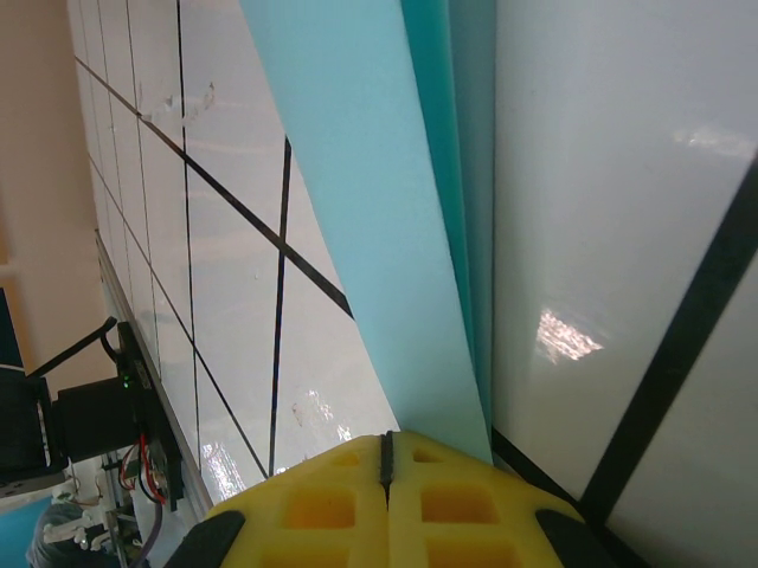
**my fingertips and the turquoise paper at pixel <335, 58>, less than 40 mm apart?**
No

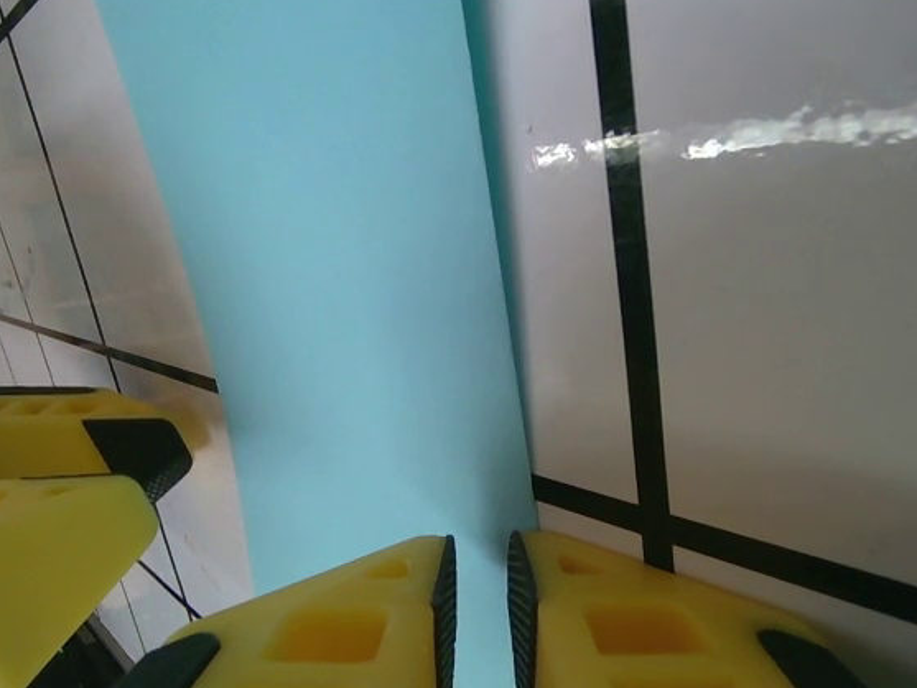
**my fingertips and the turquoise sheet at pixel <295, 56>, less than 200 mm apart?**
Yes

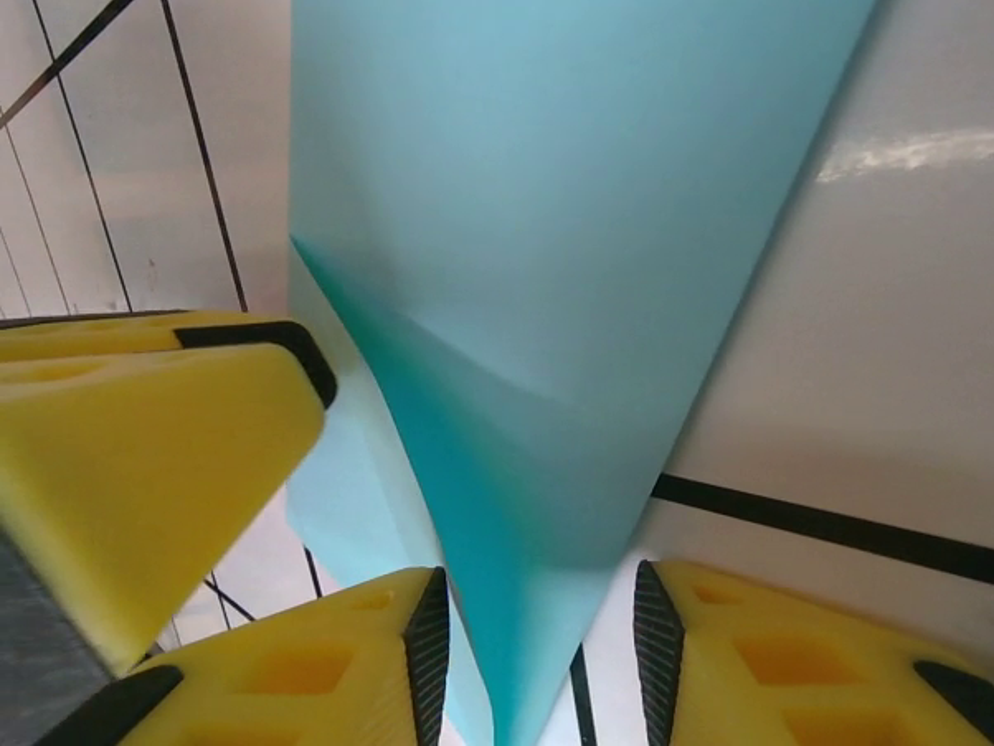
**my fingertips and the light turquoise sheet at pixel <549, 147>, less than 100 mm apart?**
Yes

